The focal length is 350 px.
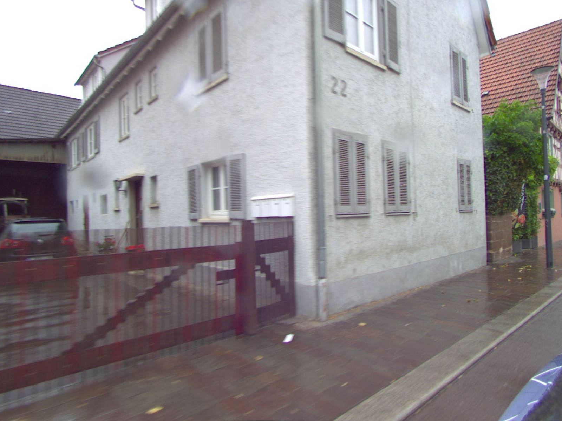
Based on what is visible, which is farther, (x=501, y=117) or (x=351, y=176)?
(x=501, y=117)

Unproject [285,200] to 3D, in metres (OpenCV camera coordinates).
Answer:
(0.06, -0.13, 5.02)

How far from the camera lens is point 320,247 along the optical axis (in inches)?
188

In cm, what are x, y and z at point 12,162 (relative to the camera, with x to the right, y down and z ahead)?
(-1497, -259, 1863)

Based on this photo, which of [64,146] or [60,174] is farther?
[60,174]

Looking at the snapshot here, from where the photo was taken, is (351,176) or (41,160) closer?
(351,176)

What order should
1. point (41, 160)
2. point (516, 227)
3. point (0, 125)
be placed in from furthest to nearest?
1. point (0, 125)
2. point (41, 160)
3. point (516, 227)

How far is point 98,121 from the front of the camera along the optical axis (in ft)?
41.4

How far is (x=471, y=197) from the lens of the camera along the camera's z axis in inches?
347

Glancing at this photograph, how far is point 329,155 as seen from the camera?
199 inches

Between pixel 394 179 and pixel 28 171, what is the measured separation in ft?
67.7

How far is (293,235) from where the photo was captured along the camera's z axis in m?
4.89

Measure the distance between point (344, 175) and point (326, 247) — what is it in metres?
1.11

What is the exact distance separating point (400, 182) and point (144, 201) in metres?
6.58

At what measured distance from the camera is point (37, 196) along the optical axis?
19.2 meters

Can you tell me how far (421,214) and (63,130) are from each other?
16.4 metres

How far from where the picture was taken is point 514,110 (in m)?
10.4

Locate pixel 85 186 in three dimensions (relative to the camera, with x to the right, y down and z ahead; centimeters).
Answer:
(-820, -99, 1425)

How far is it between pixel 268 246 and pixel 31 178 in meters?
20.1

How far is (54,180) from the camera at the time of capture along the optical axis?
19728mm

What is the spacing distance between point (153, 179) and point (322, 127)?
5837 millimetres

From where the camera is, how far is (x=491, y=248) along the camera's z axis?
10.3 meters

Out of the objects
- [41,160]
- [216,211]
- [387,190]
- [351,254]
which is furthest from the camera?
[41,160]
